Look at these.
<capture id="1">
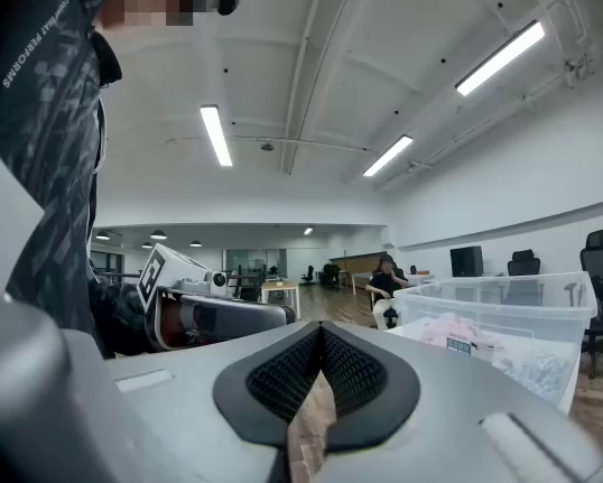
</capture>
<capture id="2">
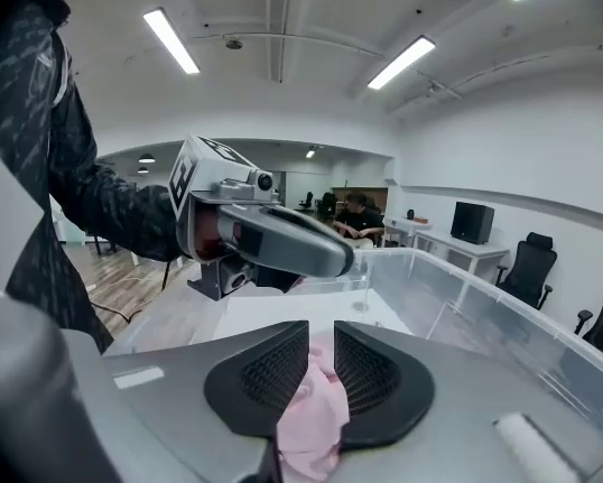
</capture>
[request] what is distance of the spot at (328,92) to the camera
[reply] 8.8 feet from the camera.
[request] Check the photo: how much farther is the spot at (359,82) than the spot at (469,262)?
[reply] The gap is 1.5 feet.
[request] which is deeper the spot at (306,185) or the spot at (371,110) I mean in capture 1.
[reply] The spot at (306,185) is the more distant one.
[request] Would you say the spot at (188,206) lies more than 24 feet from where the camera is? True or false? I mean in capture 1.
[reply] false
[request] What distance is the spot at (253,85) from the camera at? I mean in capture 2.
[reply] It's about 8.1 feet away.
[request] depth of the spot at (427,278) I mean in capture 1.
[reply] The camera is 9.2 feet from the spot at (427,278).
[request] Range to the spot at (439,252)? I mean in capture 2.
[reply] About 8.1 feet from the camera.
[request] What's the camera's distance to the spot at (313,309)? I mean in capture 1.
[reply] The depth is 12.9 feet.
